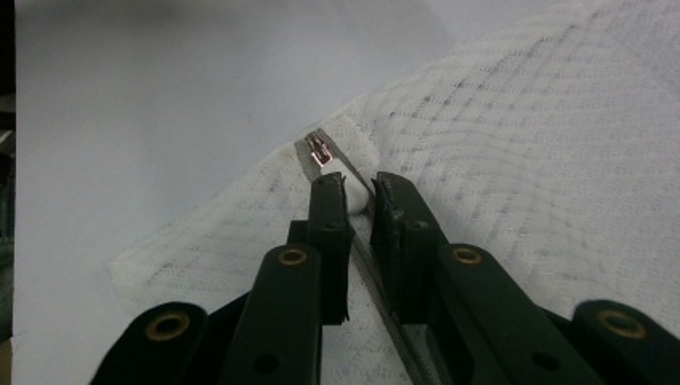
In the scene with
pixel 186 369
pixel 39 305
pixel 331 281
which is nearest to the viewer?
pixel 186 369

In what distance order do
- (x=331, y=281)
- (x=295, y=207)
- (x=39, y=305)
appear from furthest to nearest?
(x=39, y=305)
(x=295, y=207)
(x=331, y=281)

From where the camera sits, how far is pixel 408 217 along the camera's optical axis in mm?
76

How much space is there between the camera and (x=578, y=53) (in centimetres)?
12.0

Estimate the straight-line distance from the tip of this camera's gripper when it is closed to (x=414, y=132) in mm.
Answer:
32

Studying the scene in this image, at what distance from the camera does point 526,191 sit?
10.3cm

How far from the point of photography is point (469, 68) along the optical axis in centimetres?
12.7

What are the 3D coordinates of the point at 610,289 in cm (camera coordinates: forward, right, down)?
(8.9, 7.0, 2.5)

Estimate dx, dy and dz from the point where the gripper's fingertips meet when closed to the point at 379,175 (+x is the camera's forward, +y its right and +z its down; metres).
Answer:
(-0.016, 0.002, -0.011)

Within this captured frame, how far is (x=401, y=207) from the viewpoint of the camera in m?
0.08

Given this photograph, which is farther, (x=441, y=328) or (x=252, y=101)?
(x=252, y=101)

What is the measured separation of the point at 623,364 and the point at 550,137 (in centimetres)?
7.9

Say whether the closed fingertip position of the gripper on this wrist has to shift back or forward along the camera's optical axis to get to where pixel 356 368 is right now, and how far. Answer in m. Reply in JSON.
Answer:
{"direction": "back", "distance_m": 0.020}

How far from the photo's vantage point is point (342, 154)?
109 mm

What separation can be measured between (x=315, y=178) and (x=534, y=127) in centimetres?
7.4

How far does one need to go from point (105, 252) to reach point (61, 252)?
0.02m

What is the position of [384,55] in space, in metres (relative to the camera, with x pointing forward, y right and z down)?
(0.140, 0.018, -0.055)

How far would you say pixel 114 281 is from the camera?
122 millimetres

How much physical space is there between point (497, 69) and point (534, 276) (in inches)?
2.88

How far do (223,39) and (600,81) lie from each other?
154mm

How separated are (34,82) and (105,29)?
0.04m

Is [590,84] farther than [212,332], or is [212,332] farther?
[590,84]

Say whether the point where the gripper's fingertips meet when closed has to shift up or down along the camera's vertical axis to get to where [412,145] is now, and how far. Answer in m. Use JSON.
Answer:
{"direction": "up", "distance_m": 0.022}

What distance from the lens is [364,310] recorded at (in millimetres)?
87

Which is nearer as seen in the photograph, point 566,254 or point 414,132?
point 566,254

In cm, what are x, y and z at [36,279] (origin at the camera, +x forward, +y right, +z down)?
(13.0, -11.4, 3.3)

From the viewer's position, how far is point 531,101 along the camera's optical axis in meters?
0.12
